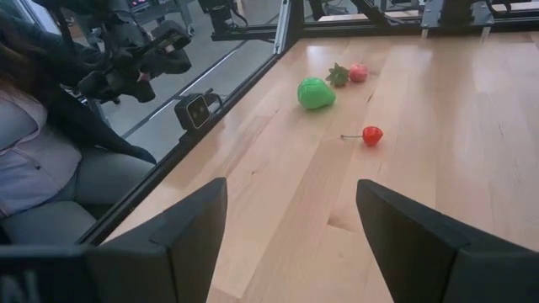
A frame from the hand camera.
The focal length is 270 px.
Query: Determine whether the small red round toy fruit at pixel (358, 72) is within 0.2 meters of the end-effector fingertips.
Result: no
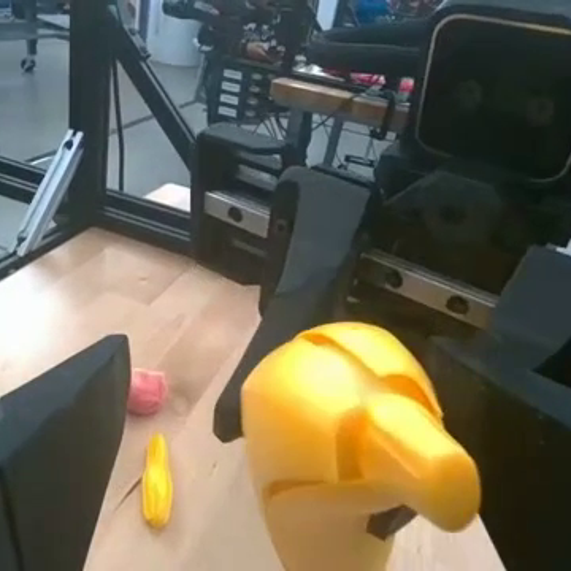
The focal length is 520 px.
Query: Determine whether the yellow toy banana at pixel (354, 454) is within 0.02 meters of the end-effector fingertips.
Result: no
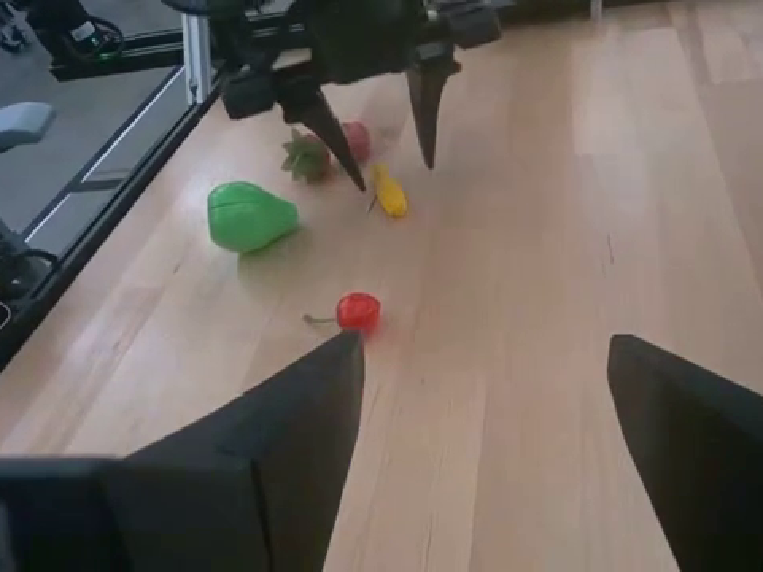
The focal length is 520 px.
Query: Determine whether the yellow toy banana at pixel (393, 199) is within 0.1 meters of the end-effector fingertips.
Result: no
